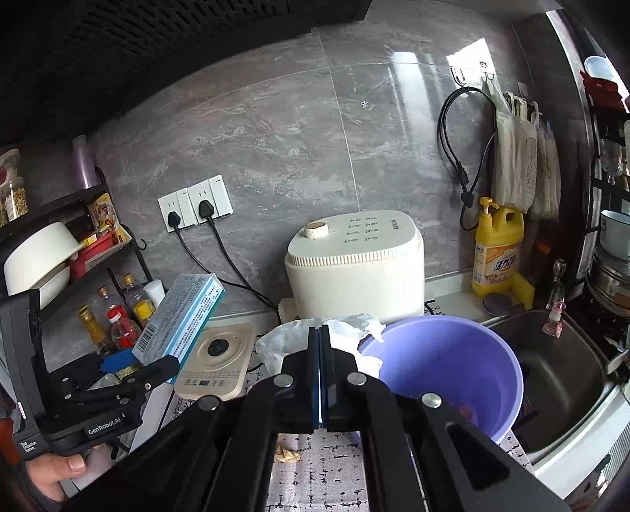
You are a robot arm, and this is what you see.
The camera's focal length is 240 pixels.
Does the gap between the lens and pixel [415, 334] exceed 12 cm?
yes

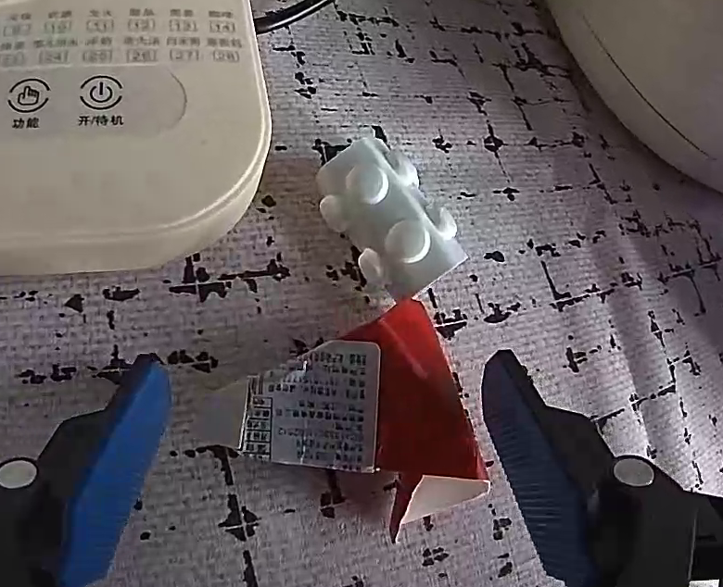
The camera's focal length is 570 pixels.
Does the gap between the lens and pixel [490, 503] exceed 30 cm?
no

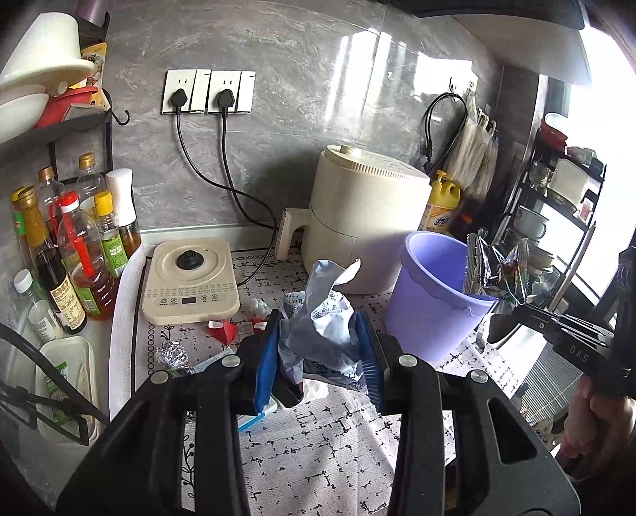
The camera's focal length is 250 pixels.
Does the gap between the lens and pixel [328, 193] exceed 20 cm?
yes

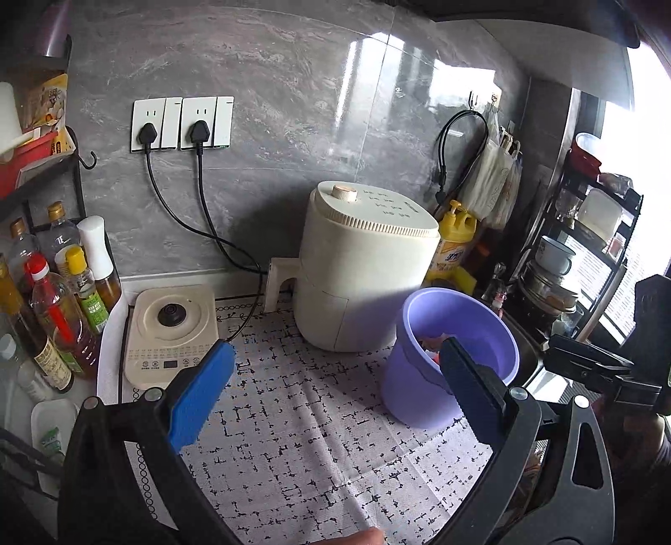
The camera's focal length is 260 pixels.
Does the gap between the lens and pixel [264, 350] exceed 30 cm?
yes

